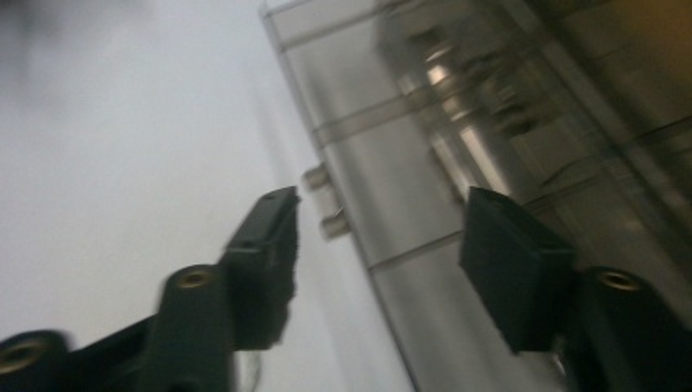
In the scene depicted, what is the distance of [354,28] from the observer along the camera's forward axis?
0.264 metres

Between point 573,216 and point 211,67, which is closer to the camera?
point 573,216

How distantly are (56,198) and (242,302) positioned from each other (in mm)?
215

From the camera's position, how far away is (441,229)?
0.203 metres

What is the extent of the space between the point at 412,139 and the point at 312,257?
0.097 m

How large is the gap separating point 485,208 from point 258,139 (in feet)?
0.569

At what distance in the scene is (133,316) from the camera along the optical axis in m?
0.190

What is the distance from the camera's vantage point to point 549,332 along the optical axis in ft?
0.234

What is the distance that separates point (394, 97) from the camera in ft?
0.784

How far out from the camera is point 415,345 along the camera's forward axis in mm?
180

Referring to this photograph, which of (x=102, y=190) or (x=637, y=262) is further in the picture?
(x=102, y=190)

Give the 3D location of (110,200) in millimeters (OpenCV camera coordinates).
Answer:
(-145, 3, 217)

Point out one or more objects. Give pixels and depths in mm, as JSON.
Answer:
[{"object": "small metal handle", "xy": [325, 200], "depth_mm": 213}]

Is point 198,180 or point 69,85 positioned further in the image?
point 69,85

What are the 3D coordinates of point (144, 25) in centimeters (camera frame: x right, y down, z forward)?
(-15.6, -13.2, 27.3)

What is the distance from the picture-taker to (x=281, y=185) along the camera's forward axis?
0.217m

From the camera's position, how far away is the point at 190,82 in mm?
250

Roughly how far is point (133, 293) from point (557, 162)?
21.5cm
